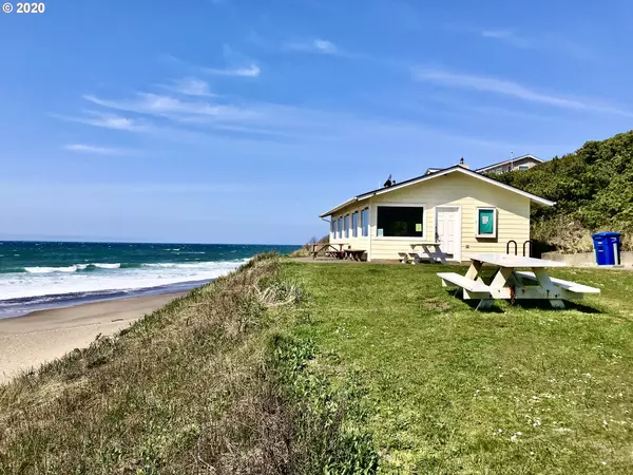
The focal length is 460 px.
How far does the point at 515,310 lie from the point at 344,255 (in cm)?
1351

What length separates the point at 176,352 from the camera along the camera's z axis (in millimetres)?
7426

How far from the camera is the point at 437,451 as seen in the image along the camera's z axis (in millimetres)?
3561

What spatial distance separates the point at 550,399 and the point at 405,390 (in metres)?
1.35

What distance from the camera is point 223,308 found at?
962 cm

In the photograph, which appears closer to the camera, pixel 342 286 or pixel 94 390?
pixel 94 390

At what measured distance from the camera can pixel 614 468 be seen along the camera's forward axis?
3.26 meters

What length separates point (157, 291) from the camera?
988 inches

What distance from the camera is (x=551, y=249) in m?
19.6

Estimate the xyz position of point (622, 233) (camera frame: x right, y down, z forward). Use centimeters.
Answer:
(1169, -14, 1750)

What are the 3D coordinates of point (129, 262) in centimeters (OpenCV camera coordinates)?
(-2282, 302, 5591)

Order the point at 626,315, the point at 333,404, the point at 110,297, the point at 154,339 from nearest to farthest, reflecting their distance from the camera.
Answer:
the point at 333,404
the point at 626,315
the point at 154,339
the point at 110,297

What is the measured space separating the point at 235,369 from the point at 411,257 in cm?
1282

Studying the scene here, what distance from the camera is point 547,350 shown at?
563 centimetres

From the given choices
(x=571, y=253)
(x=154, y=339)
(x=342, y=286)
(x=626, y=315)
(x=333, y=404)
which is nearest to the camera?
(x=333, y=404)

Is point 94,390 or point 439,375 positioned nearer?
point 439,375

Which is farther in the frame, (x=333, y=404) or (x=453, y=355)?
(x=453, y=355)

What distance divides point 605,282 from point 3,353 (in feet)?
47.6

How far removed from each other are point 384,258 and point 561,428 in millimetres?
14278

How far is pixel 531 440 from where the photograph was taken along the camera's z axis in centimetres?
366

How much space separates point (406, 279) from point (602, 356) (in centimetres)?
587

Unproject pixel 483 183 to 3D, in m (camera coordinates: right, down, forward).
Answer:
(6.61, -2.15, 18.14)

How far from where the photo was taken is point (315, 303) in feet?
29.1
